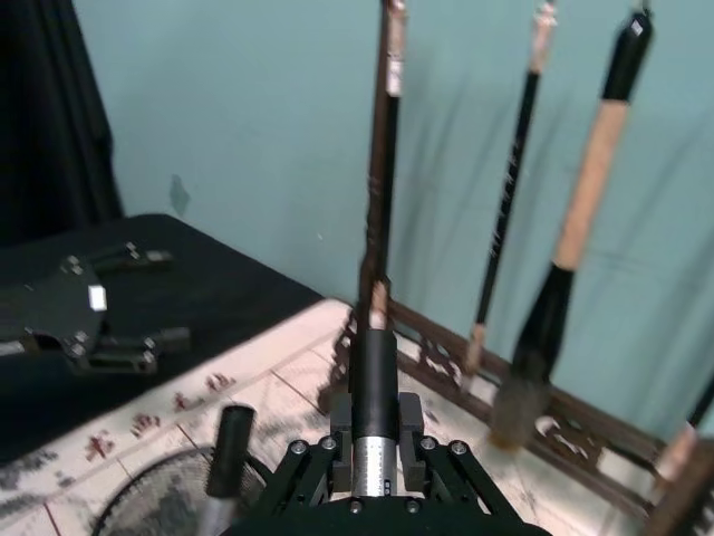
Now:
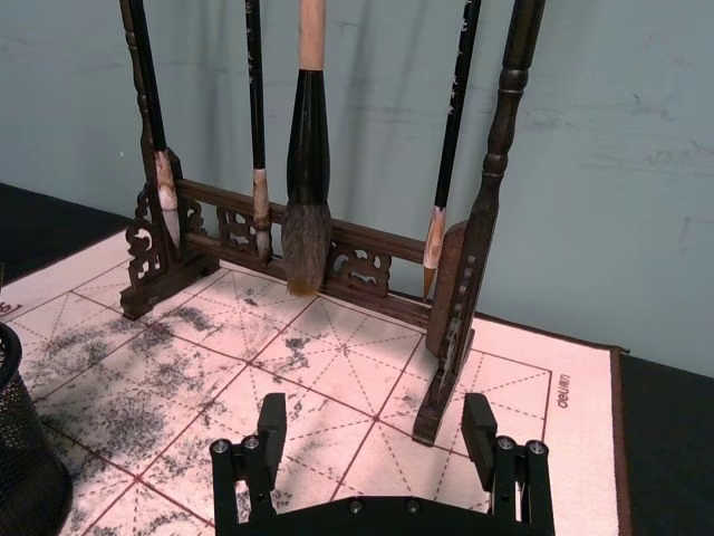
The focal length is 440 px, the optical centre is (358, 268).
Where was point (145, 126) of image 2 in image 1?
[369, 253]
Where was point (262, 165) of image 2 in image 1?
[482, 320]
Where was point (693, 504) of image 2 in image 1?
out of view
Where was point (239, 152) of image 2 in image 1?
[432, 259]
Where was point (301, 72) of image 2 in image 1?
[555, 268]
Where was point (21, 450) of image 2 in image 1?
out of view
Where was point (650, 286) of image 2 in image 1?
out of view
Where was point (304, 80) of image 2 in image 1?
[557, 274]
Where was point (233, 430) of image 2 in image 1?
out of view
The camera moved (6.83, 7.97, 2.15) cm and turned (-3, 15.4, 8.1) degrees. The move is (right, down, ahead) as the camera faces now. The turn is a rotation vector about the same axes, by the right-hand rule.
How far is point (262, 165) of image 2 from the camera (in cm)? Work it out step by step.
In image 1: (482, 320)
Lens distortion: small
Corrected for the turn = (482, 320) rotated by (3, -15.4, -8.1) degrees = (365, 286)
Shift in y = 286 − 165 = 121 px
Pixels from centre = 286 − 268 = 18 px
Depth = (focal length × move down − pixels from centre × move ahead) ÷ shift = (440 × 7.97 − 18 × 2.15) ÷ 121 = (3506.8 − 38.7) ÷ 121 = 3468.1 ÷ 121 = 28.7 cm
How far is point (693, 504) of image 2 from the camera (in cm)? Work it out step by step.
In image 1: out of view, so can't triangulate
Depth ≈ 23.6 cm
